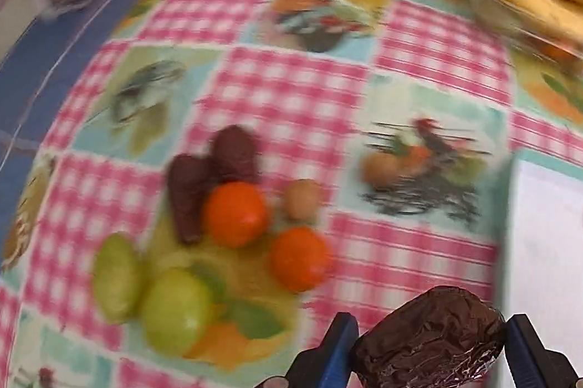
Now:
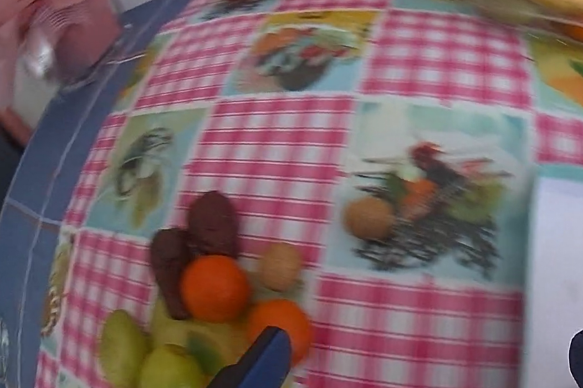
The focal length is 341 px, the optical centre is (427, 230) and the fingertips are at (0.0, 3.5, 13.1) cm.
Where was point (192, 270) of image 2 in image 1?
[218, 193]
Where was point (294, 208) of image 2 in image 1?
[309, 153]
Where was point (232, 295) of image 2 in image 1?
[255, 221]
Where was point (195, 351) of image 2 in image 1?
[204, 278]
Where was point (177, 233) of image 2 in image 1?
[200, 159]
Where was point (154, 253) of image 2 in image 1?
[171, 176]
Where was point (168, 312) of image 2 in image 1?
[175, 236]
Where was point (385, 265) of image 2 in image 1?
[389, 210]
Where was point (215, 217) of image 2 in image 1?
[244, 148]
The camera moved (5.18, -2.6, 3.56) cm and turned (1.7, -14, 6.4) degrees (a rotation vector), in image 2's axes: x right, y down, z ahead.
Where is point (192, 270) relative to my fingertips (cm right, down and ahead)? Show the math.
Match in image 1: (218, 193)
Lens distortion: too large to triangulate
Depth by eye ≈ 14.8 cm
Right of the camera ≈ -12.5 cm
Down from the camera ≈ 2.1 cm
From the fingertips = (right, down, depth) - fingertips = (-12.5, 2.1, 14.8) - (0.0, 3.5, 13.1) = (-12.5, -1.4, 1.7) cm
Between the fingers? no
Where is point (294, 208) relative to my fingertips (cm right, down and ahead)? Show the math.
Match in image 1: (309, 153)
Lens distortion: small
Corrected for the turn = (309, 153) rotated by (-1.7, 14, -6.4) degrees = (390, 176)
Shift in x = 390 - 294 = 96 px
Pixels from centre = 390 - 427 = -37 px
Depth = (focal length * move right - pixels from centre * move ahead) / shift = (341 * 5.18 - (-37) * 3.56) / 96 = (1766.38 - (-131.72)) / 96 = 1898.1 / 96 = 19.8 cm
Right of the camera ≈ -8.2 cm
Down from the camera ≈ -1.3 cm
From the fingertips = (right, down, depth) - fingertips = (-8.2, -1.3, 19.8) - (0.0, 3.5, 13.1) = (-8.2, -4.8, 6.7) cm
Between the fingers? no
